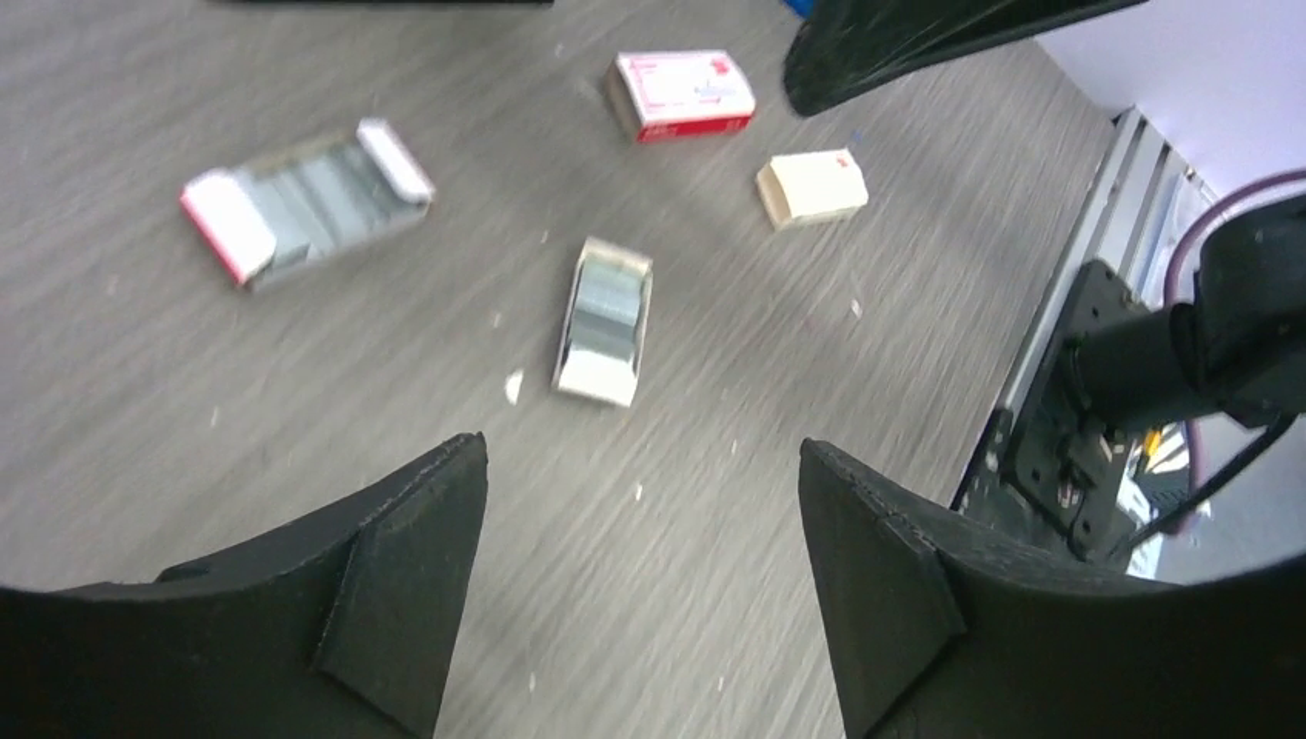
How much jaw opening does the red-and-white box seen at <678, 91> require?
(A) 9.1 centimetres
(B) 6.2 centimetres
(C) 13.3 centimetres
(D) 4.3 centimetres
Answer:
(D)
